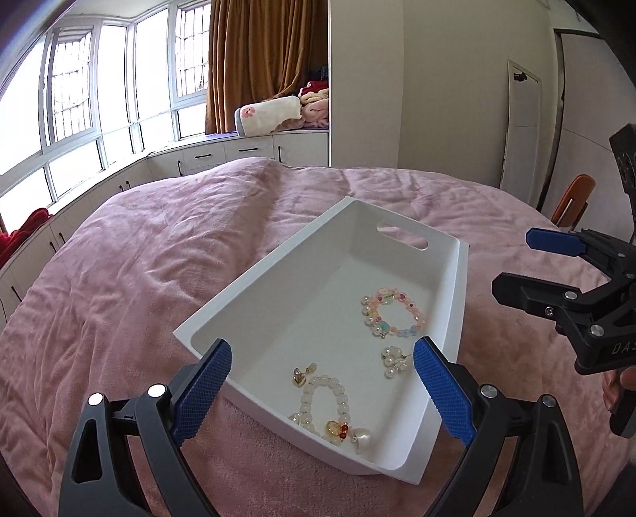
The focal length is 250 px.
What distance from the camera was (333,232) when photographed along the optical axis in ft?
0.997

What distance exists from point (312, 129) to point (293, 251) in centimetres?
151.2

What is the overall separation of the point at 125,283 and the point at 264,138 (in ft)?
4.709

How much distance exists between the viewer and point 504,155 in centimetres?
119.0

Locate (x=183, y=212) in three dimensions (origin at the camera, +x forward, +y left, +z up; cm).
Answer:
(46.6, 30.1, 13.6)

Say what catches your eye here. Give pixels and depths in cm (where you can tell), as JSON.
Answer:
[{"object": "red charm", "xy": [343, 431], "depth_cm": 19.3}, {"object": "orange chair", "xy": [572, 199]}, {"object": "colourful bead bracelet", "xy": [391, 313]}, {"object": "white tray", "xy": [254, 286], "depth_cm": 19.7}, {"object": "pink blanket", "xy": [139, 278], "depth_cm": 31.4}, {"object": "pearl flower earring", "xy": [393, 358], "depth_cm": 25.8}]

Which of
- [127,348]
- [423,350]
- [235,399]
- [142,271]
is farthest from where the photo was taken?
[142,271]

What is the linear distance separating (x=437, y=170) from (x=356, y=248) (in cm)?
131.9

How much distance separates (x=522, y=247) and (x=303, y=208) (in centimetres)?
52.4

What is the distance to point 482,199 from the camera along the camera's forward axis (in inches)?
24.35

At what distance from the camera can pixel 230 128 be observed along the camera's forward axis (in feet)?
5.398

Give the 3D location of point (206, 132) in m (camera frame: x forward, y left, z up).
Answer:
(1.756, 1.031, 1.283)

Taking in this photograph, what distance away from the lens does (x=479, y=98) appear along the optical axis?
3.192 ft

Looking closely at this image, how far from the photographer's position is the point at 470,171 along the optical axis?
4.267ft

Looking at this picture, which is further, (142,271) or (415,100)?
(415,100)

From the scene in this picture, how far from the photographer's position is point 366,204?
0.332m

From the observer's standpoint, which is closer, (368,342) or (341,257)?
(368,342)

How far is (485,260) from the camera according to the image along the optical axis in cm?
39.6
